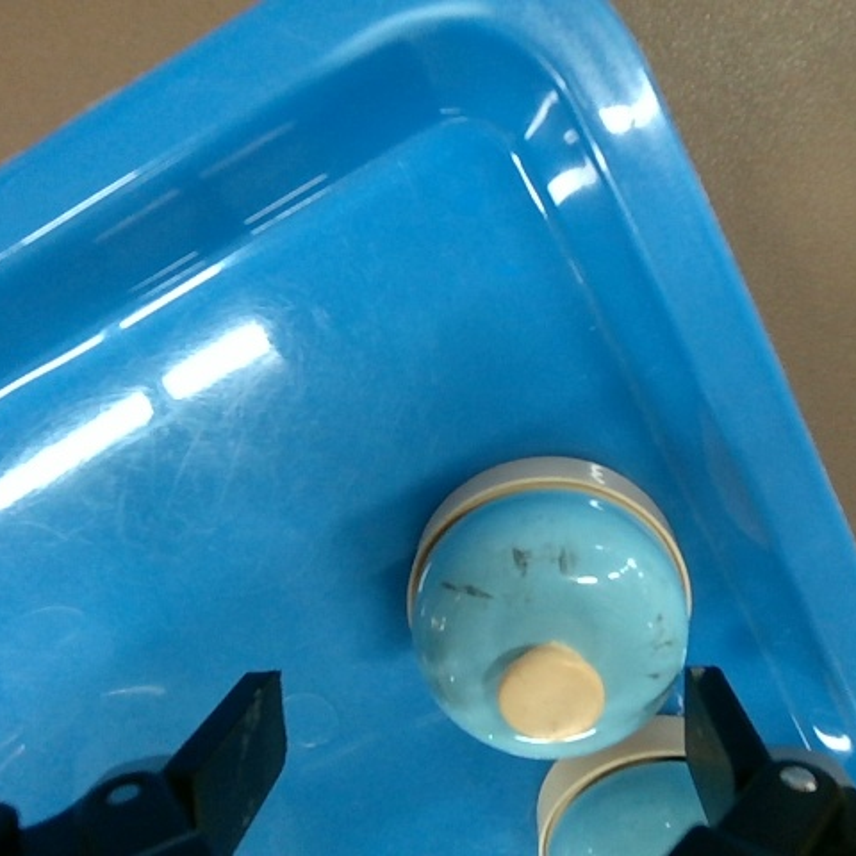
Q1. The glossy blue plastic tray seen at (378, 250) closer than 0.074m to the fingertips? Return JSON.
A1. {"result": false}

